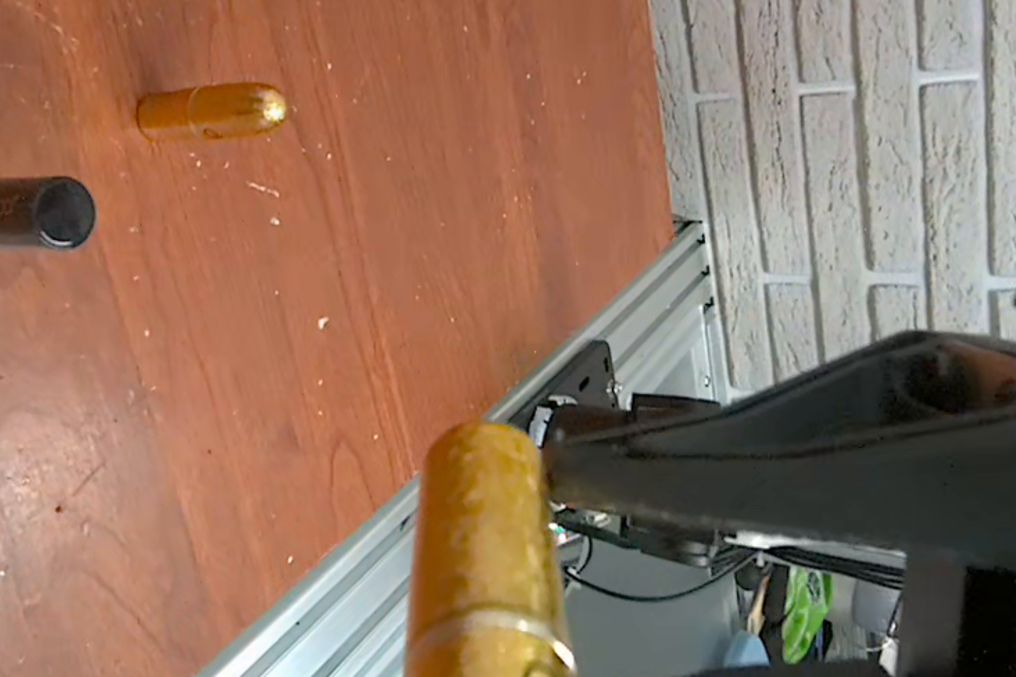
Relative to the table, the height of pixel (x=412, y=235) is 0 cm.
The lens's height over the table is 33 cm.
